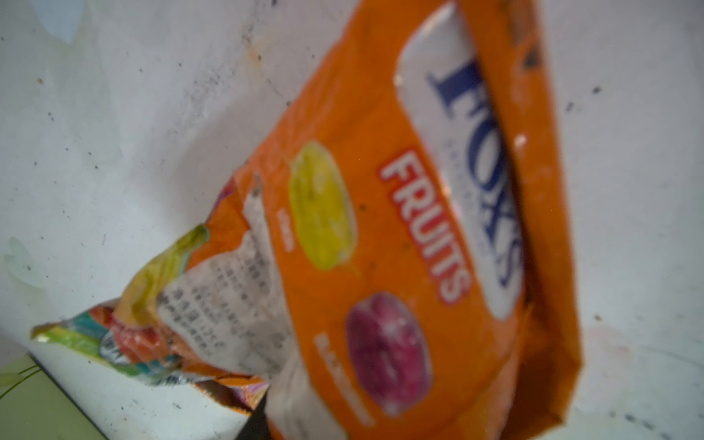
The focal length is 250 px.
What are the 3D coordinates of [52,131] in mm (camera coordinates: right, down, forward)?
(-141, -46, 119)

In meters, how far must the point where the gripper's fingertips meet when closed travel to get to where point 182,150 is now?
0.106

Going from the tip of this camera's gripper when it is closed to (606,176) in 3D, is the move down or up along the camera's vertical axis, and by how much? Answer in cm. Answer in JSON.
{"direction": "up", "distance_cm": 6.5}

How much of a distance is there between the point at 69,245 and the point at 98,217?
0.116ft

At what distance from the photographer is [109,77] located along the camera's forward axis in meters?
0.102

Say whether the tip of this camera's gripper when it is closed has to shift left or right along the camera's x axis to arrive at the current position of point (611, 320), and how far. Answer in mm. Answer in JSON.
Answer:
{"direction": "right", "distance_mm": 84}

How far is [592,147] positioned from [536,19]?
34mm

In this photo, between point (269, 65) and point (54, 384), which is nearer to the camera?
point (269, 65)

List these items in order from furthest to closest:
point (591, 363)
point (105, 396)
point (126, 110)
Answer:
point (105, 396), point (126, 110), point (591, 363)

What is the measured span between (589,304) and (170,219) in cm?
16.4

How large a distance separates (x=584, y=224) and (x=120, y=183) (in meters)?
0.182

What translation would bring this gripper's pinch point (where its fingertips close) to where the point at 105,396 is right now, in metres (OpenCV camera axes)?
(-0.173, 0.060, 0.084)

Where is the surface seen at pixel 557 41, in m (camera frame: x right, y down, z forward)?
(0.054, -0.046, 0.063)

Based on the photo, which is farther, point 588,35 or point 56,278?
point 56,278

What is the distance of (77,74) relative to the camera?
0.345 feet

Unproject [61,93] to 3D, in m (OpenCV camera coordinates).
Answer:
(-0.127, -0.059, 0.111)

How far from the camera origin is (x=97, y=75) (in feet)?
0.337

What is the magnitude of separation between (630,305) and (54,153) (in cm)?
24.2

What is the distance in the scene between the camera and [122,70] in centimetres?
9.9

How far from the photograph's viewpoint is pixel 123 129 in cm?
10.7

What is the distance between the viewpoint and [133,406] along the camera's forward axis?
0.562 ft

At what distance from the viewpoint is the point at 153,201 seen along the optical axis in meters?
0.114

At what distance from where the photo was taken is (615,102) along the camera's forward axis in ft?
0.205

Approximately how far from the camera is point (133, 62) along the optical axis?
0.097m

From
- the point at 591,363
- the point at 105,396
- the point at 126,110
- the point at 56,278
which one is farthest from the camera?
the point at 105,396

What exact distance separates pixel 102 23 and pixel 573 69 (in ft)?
0.525

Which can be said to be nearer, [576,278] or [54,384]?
[576,278]
